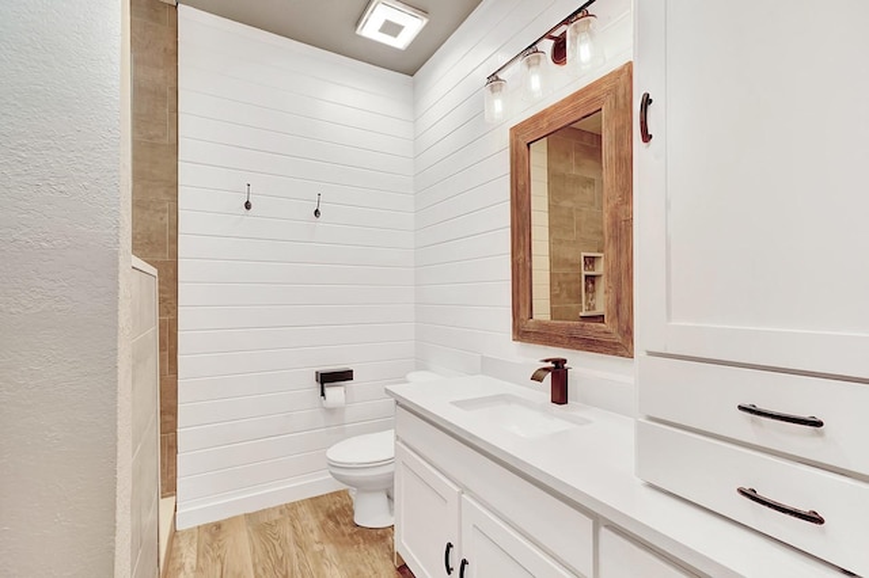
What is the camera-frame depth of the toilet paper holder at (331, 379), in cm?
261.3
